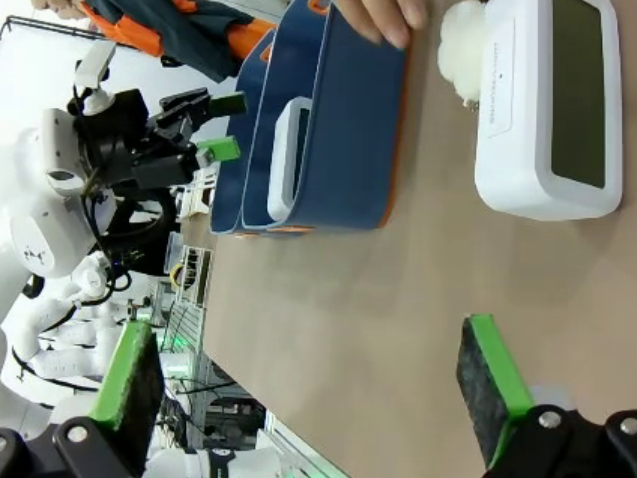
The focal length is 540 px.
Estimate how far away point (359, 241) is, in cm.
57.0
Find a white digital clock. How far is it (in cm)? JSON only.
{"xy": [549, 124], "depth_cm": 25.1}
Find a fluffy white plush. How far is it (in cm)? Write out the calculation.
Pixel: (464, 36)
Opposite edges: (458, 94), (468, 0)
Apparent size = √((468 − 458)² + (94 − 0)²) = 95 px
Real size ≈ 7.2 cm
Depth = focal length × real size ÷ apparent size = 540 × 7.2 ÷ 95 = 40.9 cm
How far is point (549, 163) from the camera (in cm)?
24.8
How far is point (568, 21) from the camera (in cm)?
27.0
